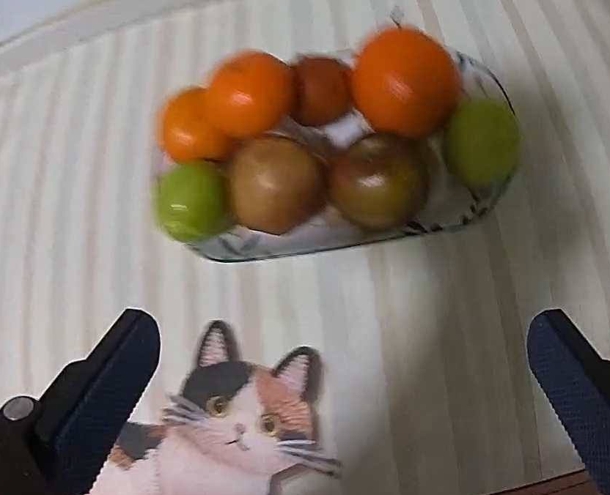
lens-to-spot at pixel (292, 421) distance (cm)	29.4
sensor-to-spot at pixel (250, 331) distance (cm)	31.6
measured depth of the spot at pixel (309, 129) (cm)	33.9
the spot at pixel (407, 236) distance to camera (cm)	31.1
